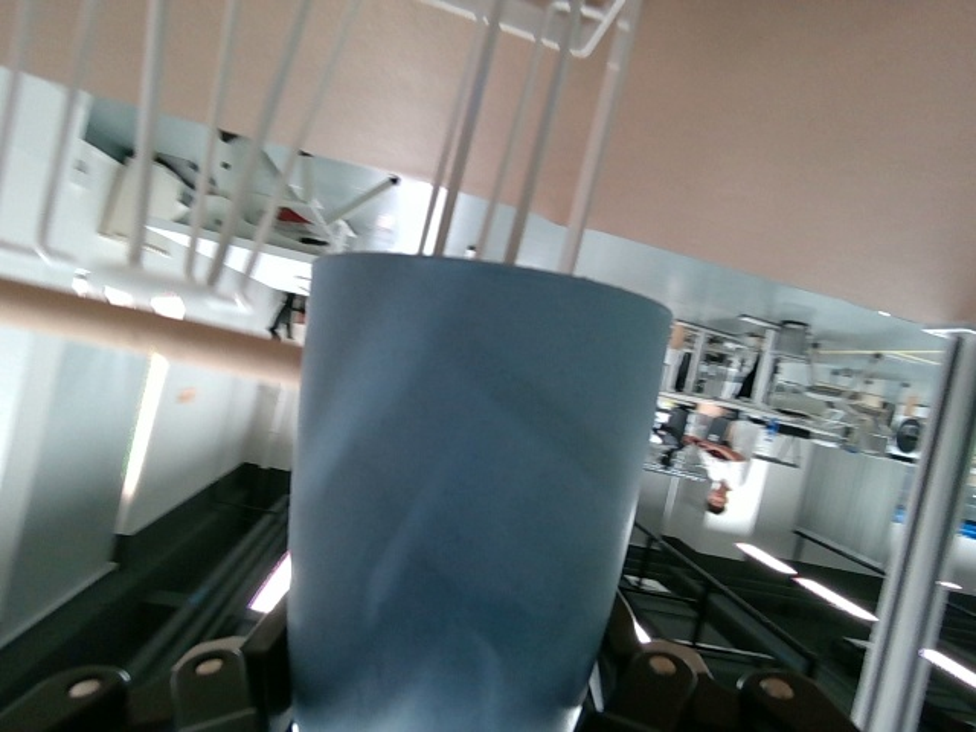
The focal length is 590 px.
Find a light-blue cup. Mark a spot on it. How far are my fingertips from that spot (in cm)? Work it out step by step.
Where the fingertips would meet: pixel (455, 596), depth ~ 16.4 cm
Light-blue cup: pixel (479, 395), depth ~ 9.3 cm
Forward = object depth - fingertip depth = 9.3 - 16.4 = -7.1 cm
Right of the fingertips ~ 0.8 cm
Down from the fingertips ~ -5.9 cm
Total distance = sqrt(forward**2 + right**2 + down**2) = sqrt((-7.1)**2 + 0.8**2 + (-5.9)**2) = 9.3 cm
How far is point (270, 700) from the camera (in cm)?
11.6
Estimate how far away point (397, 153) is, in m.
0.494
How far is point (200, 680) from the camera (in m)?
0.105
